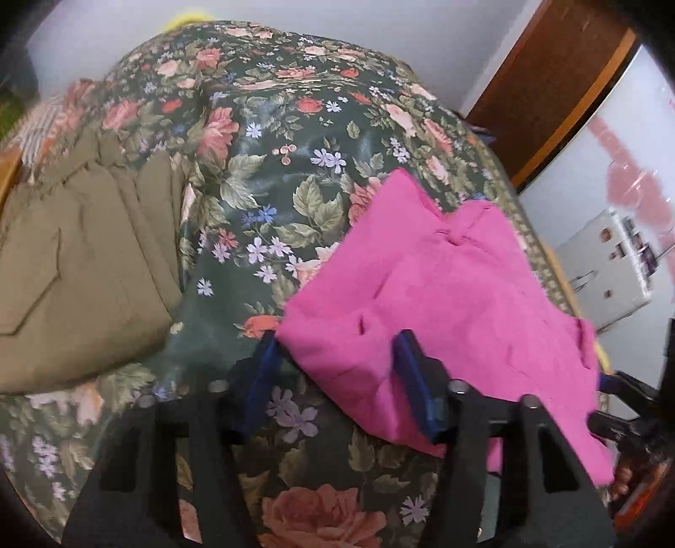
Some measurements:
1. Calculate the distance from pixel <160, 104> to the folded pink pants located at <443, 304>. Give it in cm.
38.0 cm
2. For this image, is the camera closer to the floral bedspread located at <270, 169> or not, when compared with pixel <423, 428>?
no
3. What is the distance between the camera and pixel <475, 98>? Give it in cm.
161.5 cm
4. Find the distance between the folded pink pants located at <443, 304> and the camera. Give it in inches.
4.6 in
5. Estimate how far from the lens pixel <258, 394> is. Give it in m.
0.079 m
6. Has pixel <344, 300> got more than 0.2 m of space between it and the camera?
no
